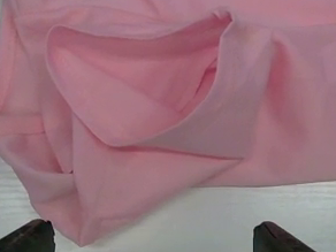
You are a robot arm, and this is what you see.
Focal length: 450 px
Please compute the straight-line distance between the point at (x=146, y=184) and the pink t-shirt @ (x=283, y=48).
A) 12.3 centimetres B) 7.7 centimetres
A) 12.3 centimetres

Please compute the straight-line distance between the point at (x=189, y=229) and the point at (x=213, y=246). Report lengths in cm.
2.0 centimetres.

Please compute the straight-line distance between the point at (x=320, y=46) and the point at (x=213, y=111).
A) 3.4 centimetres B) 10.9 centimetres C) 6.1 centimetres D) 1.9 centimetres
B) 10.9 centimetres

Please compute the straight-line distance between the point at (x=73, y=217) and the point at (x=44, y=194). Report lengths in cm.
2.3 centimetres.

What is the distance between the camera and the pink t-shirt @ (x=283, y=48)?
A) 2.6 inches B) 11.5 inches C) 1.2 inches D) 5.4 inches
B) 11.5 inches

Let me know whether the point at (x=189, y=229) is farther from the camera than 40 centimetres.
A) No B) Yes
A) No

